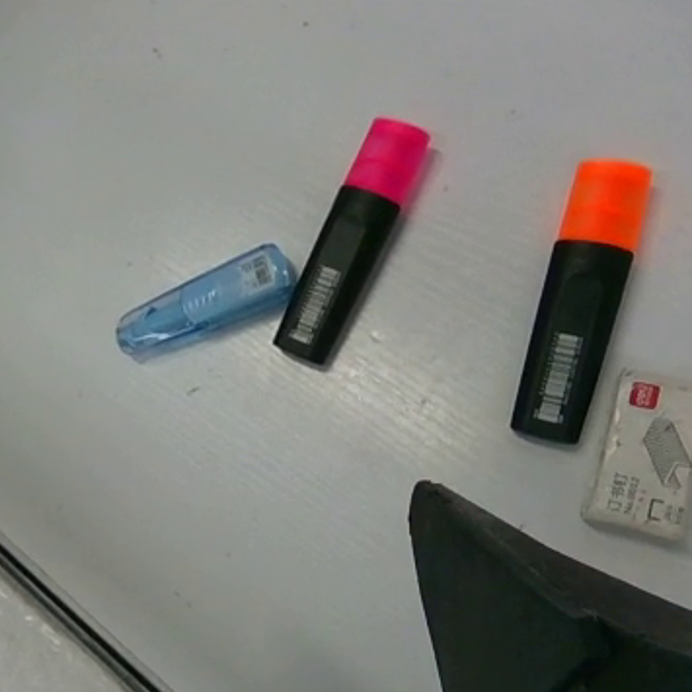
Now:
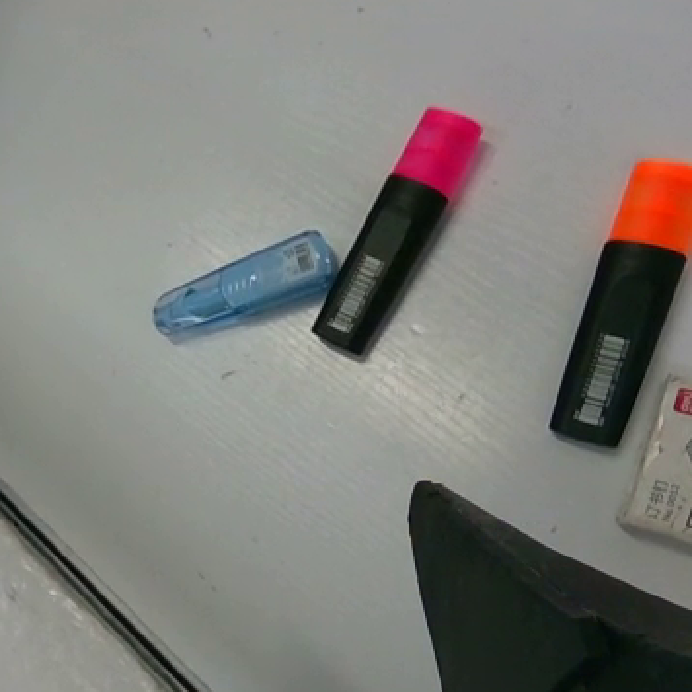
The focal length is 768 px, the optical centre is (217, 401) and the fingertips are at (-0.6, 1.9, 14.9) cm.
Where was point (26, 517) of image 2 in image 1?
out of view
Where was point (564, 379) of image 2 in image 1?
[522, 378]
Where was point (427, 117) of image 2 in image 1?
[376, 128]
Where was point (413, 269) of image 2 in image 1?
[370, 277]
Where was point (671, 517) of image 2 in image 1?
[632, 509]
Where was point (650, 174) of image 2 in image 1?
[594, 174]
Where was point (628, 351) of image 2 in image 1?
[582, 348]
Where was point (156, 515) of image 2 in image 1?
[129, 534]
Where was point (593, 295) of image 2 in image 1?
[546, 294]
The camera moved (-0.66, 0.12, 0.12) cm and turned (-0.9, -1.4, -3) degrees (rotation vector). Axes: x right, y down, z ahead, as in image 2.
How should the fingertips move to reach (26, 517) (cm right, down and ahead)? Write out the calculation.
In image 1: out of view, so can't triangulate
Depth ≈ 36.7 cm
Right of the camera = (x − centre x) × depth / focal length = (26 − 217) × 36.7 / 768 = -9.1 cm
Down from the camera = (y − centre y) × depth / focal length = (517 − 401) × 36.7 / 768 = 5.5 cm
Offset = (right, down, depth) − fingertips = (-9.1, 5.5, 36.7) − (-0.6, 1.9, 14.9) = (-8.5, 3.6, 21.8) cm
If I closed now, would that point be between the fingertips? no
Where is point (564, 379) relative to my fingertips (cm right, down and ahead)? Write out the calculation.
In image 1: (522, 378)
Lens distortion: small
Corrected for the turn = (522, 378) rotated by (0.9, 1.4, 3) degrees = (545, 382)
Parallax in x = 545 − 564 = -19 px
Pixels from centre = 545 − 217 = 328 px
Depth = (focal length × move right − pixels from centre × move ahead) / parallax = (768 × (-0.66) − 328 × 0.12) / (-19) = (-506.88 − 39.36) / (-19) = -546.24 / (-19) = 28.7 cm
Right of the camera ≈ 13.1 cm
Down from the camera ≈ -0.9 cm
Offset = (right, down, depth) − fingertips = (13.1, -0.9, 28.7) − (-0.6, 1.9, 14.9) = (13.7, -2.8, 13.8) cm
If I closed now, would that point be between the fingertips? no
